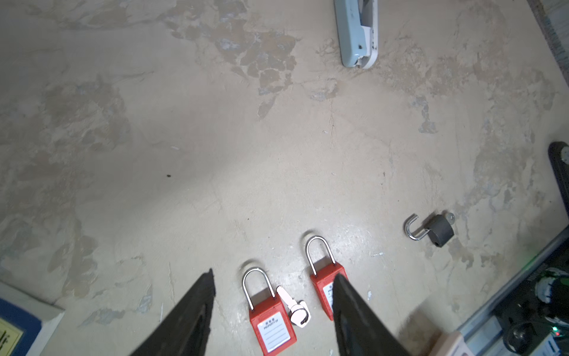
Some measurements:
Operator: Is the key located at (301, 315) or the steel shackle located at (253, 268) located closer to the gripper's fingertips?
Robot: the steel shackle
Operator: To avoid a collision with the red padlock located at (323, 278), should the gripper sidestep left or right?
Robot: left
